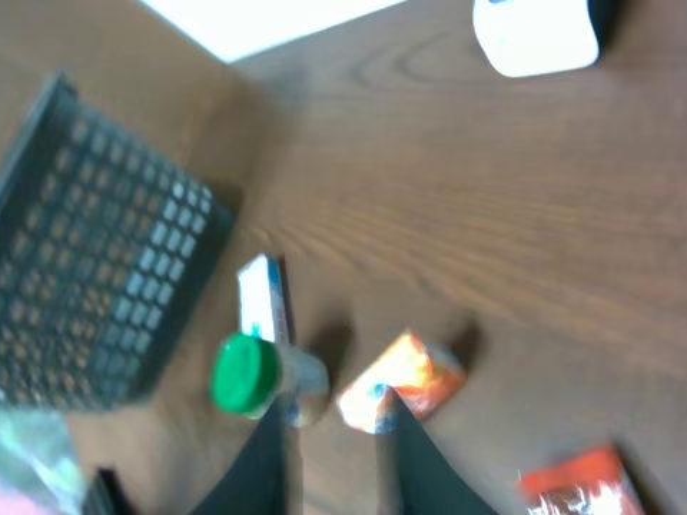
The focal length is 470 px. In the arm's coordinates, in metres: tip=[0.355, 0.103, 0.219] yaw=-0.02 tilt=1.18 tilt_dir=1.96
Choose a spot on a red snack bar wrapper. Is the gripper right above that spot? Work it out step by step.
Red snack bar wrapper: at (577, 487)
Where the gripper would land: (646, 506)
Offset right in the image ≈ -0.026 m
Offset up in the image ≈ 0.009 m
Image right, in the arm's axes = (cos(yaw), sin(yaw)) = (cos(-0.02), sin(-0.02)) = (1.000, -0.020)
Image up, in the arm's axes = (-sin(yaw), cos(yaw)) = (0.020, 1.000)
Move = offset right · image right + offset up · image up = -0.026 · (1.000, -0.020) + 0.009 · (0.020, 1.000) = (-0.026, 0.010) m
Goal = tip + move = (0.355, 0.103) + (-0.026, 0.010) = (0.329, 0.113) m
Distance to move = √((-0.026)² + 0.010²) = 0.028 m
Lined up (within 0.02 m)? 0.028 ≥ 0.02, so no
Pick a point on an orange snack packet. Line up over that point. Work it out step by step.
Orange snack packet: at (414, 369)
Where the gripper would land: (646, 506)
Offset right in the image ≈ -0.097 m
Offset up in the image ≈ 0.082 m
Image right, in the arm's axes = (cos(yaw), sin(yaw)) = (cos(-0.02), sin(-0.02)) = (1.000, -0.020)
Image up, in the arm's axes = (-sin(yaw), cos(yaw)) = (0.020, 1.000)
Move = offset right · image right + offset up · image up = -0.097 · (1.000, -0.020) + 0.082 · (0.020, 1.000) = (-0.095, 0.084) m
Goal = tip + move = (0.355, 0.103) + (-0.095, 0.084) = (0.260, 0.187) m
Distance to move = √((-0.095)² + 0.084²) = 0.127 m
Lined up before the move (within 0.02 m)? 0.127 ≥ 0.02, so no
